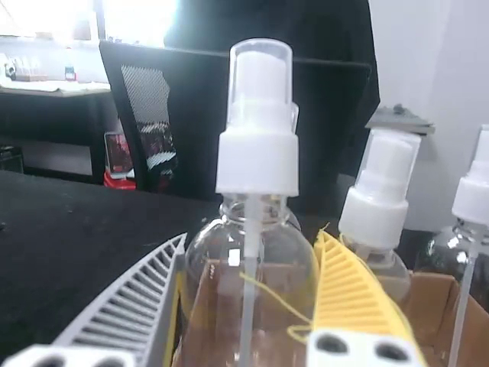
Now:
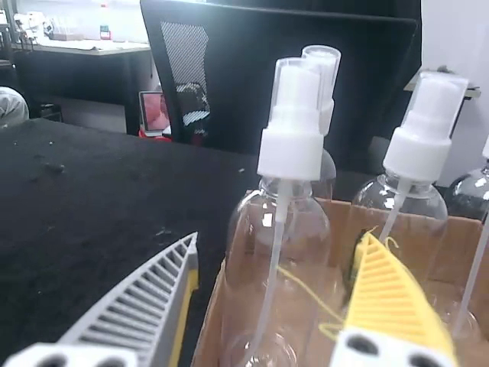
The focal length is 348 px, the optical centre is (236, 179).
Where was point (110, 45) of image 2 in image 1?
[75, 86]
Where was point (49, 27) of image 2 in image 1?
[11, 69]
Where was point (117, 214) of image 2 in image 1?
[62, 277]
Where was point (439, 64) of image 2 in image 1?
[395, 103]
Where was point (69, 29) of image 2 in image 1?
[32, 70]
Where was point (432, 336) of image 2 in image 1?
on the gripper
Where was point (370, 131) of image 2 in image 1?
[335, 169]
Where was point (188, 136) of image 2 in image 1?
[152, 178]
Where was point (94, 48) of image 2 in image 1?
[58, 90]
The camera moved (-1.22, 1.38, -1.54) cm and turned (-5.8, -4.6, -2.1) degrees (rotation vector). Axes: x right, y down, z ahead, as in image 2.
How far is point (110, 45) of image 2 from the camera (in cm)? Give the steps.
In image 1: (75, 86)
Lens distortion: small
Corrected for the turn = (75, 86) rotated by (5.8, 4.6, 2.1) degrees = (107, 45)
Parallax in x = 107 − 110 = -3 px, too small to triangulate
Depth ≈ 230.2 cm
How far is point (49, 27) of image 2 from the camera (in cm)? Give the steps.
In image 1: (11, 69)
Lens distortion: small
Corrected for the turn = (11, 69) rotated by (5.8, 4.6, 2.1) degrees = (46, 27)
Parallax in x = 46 − 49 = -3 px, too small to triangulate
Depth ≈ 247.3 cm
